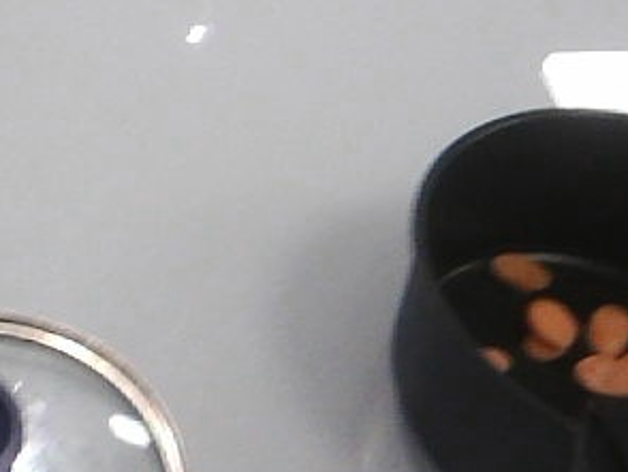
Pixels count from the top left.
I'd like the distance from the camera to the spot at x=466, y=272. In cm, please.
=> 46.7 cm.
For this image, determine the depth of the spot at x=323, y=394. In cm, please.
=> 42.4 cm.
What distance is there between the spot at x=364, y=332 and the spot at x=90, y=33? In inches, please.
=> 9.5 in.
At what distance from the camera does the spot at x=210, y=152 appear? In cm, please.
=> 51.4 cm.
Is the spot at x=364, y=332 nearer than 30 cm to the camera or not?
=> No.
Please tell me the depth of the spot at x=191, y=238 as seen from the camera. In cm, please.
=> 47.3 cm.
